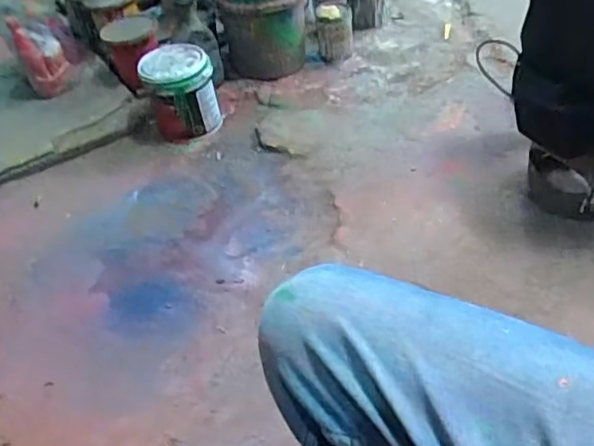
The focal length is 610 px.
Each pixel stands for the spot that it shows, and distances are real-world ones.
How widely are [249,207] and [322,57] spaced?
0.692 m

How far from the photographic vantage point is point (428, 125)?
1660 mm

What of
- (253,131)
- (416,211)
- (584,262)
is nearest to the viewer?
(584,262)

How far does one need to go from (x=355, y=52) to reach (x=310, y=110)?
345mm

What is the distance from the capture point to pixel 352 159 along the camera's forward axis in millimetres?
1579

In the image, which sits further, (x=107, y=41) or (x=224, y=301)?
(x=107, y=41)

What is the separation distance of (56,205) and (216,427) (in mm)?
800

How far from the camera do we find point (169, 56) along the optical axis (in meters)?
1.692

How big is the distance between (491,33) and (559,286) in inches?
47.54

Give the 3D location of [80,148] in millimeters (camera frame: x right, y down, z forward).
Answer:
(-593, -205, 1729)

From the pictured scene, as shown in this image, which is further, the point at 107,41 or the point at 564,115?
the point at 107,41

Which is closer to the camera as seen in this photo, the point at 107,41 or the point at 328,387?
the point at 328,387

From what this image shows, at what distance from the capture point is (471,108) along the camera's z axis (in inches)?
65.98

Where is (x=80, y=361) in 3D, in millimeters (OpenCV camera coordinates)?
(-413, 266, 1212)

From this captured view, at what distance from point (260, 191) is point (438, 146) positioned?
47.3 cm

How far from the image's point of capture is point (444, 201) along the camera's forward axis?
140.2 centimetres

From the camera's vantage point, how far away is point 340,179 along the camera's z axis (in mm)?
1520

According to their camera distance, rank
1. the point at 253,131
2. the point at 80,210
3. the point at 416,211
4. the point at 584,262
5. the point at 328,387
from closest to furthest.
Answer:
1. the point at 328,387
2. the point at 584,262
3. the point at 416,211
4. the point at 80,210
5. the point at 253,131

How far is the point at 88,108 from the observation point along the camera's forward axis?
6.353ft

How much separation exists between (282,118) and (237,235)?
1.500 ft

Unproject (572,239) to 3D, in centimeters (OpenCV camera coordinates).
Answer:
(59.1, 3.6, 128.5)

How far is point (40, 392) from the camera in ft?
3.893

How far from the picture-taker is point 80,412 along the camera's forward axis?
44.62 inches
